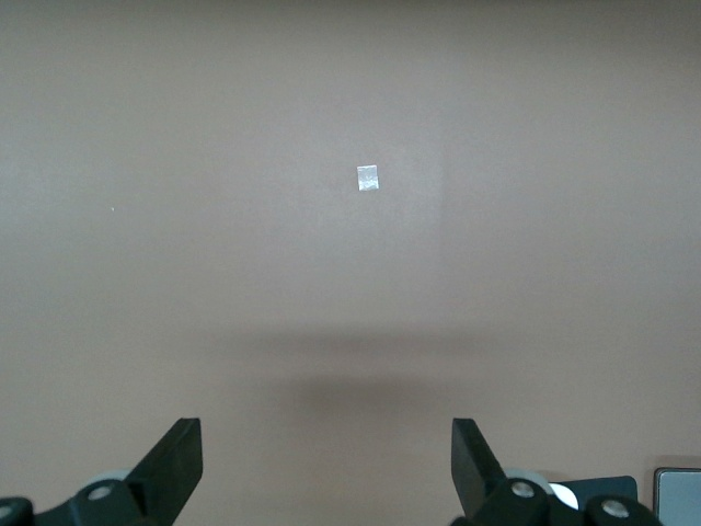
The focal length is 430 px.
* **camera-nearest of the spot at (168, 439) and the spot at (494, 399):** the spot at (168, 439)
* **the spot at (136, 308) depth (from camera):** 54.5 centimetres
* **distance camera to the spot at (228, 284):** 53.9 centimetres
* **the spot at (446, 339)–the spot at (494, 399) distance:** 9.9 centimetres
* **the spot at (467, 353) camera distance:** 53.3 centimetres
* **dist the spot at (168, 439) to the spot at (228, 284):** 42.1 centimetres
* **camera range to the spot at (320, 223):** 53.1 centimetres
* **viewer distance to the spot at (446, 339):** 53.3 centimetres
